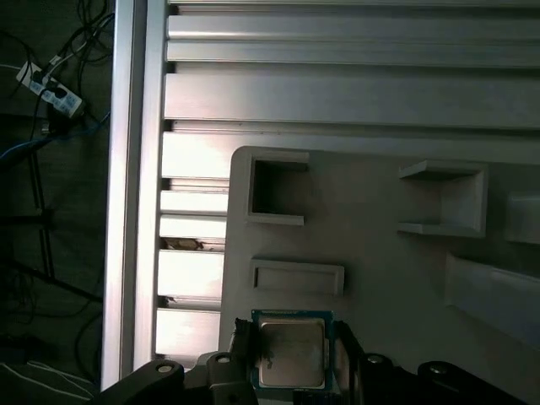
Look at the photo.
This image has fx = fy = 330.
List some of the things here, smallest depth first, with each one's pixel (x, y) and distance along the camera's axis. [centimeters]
gray plastic tray: [392, 235]; 21.1 cm
white power strip: [70, 105]; 106.6 cm

